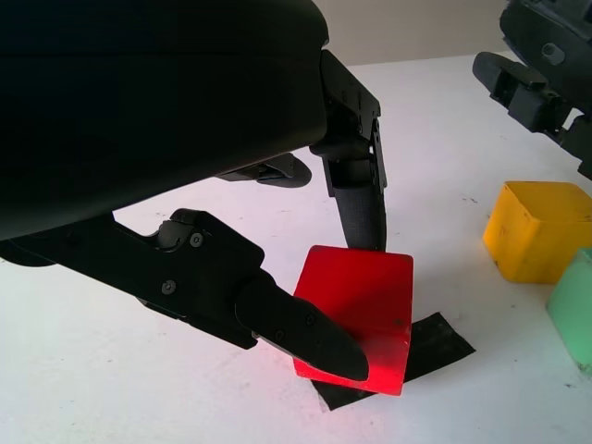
Q: distance between pixel 311,228 and pixel 451,268 (millimetres)? No need to be exact.

86mm

How far would I have to move to get from pixel 441,415 to pixel 227,376 in a straight line (millimetres)? No need to be exact.

96mm

Pixel 227,376 is how far from the camera (millimetres)? No need to be exact.

167mm

How far is pixel 441,415 from me, looking through this camera (millimetres)? No need to be exact.

154mm

Please tell me the depth of pixel 451,268 as seen from the camera. Report lengths in millimetres. No need to be exact.

210mm

what is distance of pixel 311,228 to the camera
Report lengths in millimetres. No need to be exact.

231mm

